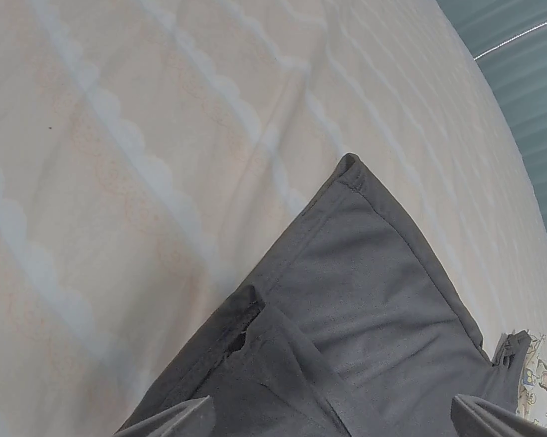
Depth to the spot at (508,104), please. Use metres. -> Approximately 0.987 m.
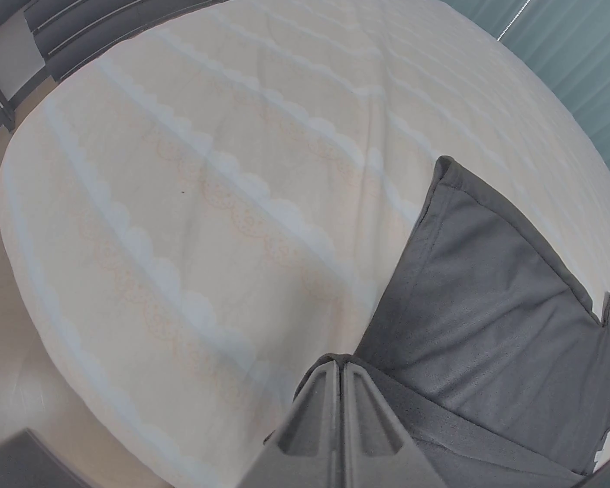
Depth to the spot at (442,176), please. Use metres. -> Approximately 0.167 m.
